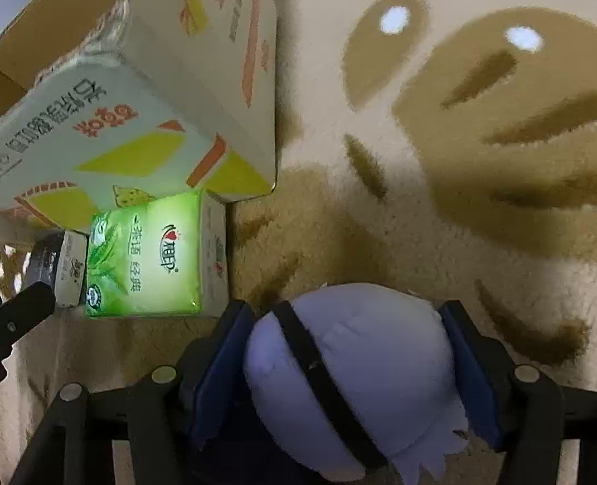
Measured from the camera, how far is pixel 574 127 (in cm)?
11.1

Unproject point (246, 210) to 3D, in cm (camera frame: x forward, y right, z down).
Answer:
(16.1, -2.5, -1.5)

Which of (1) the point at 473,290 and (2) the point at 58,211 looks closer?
(1) the point at 473,290

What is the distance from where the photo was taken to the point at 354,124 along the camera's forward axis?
0.502 ft

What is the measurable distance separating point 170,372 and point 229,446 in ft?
0.099

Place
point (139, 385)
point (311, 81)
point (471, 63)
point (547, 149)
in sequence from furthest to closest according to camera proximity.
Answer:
1. point (311, 81)
2. point (471, 63)
3. point (547, 149)
4. point (139, 385)

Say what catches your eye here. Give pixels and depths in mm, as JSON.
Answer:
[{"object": "cardboard box", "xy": [135, 70], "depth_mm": 77}]

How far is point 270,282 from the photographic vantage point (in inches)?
5.79

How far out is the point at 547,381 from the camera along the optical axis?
0.060m

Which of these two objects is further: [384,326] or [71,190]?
[71,190]

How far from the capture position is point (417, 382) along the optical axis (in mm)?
75

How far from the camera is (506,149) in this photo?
0.123 metres

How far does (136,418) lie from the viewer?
61 mm

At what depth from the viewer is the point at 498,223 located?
117mm

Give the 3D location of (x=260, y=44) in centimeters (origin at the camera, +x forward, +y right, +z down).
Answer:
(16.2, -2.3, -10.5)

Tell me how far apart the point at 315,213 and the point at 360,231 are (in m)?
0.022

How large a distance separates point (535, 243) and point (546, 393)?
0.238 feet

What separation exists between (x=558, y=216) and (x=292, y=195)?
0.379 ft
